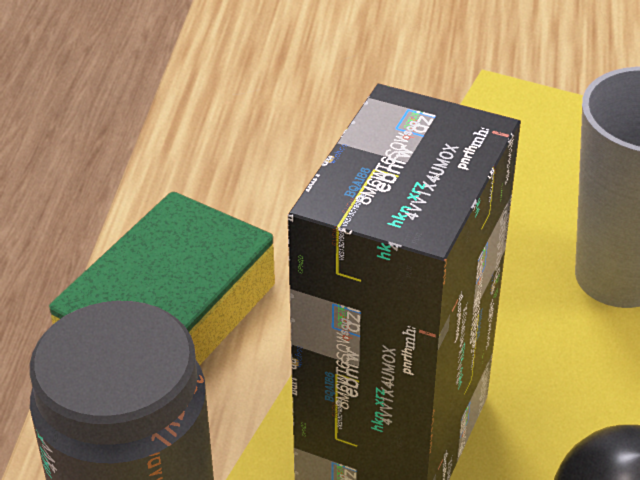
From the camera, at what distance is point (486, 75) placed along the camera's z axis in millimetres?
852

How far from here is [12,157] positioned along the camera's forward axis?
205.0cm

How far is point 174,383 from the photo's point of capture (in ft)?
1.55

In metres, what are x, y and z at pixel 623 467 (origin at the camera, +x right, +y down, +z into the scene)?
(0.121, 0.091, 0.550)

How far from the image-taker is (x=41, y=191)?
78.50 inches

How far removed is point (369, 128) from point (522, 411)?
0.19 meters

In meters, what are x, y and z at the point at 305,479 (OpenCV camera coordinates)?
(-0.006, 0.106, 0.612)

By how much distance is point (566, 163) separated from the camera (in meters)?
0.79

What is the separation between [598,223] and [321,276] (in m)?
0.20

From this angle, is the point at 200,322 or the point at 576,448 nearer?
the point at 576,448

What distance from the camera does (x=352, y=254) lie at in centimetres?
50.6

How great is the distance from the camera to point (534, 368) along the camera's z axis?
67.6cm

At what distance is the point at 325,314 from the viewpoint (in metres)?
0.53

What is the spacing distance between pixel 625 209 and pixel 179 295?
0.22m

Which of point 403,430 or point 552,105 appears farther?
point 552,105

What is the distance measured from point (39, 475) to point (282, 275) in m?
0.17

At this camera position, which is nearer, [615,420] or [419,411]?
[419,411]
